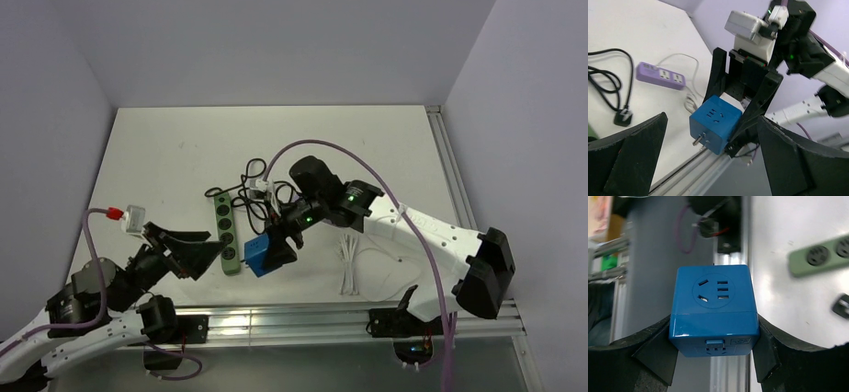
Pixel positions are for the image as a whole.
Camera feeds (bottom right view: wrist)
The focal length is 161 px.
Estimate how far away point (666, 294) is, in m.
0.506
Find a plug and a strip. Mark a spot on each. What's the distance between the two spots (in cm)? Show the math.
Plug: pixel (713, 312), depth ≈ 10.7 cm
Strip: pixel (820, 257), depth ≈ 27.6 cm
Offset across the image ≈ 19.3 cm
Depth offset = 27.6 − 10.7 = 16.9 cm
Total distance = √(offset across the image² + depth offset²) = √(19.3² + 16.9²) = 25.7 cm
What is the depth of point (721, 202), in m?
0.316
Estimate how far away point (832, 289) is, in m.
0.286
